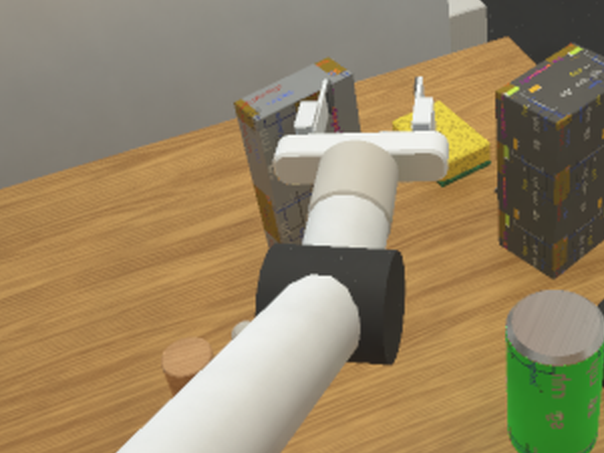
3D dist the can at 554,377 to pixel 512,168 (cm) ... 22.2
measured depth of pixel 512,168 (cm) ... 78.8
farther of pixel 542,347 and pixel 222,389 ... pixel 542,347
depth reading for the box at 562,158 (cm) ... 73.9
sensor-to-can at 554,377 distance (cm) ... 62.0
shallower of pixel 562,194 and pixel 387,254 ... pixel 387,254
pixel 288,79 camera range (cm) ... 79.3
